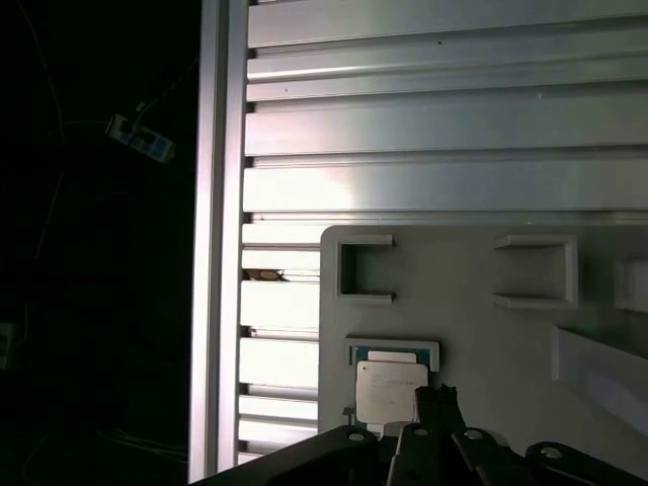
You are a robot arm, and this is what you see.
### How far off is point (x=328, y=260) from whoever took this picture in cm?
~26.2 centimeters.

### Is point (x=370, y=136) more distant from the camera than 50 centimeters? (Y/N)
N.

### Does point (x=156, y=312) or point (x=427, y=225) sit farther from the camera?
Point (x=156, y=312).

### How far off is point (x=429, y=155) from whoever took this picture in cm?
~26.0 centimeters.

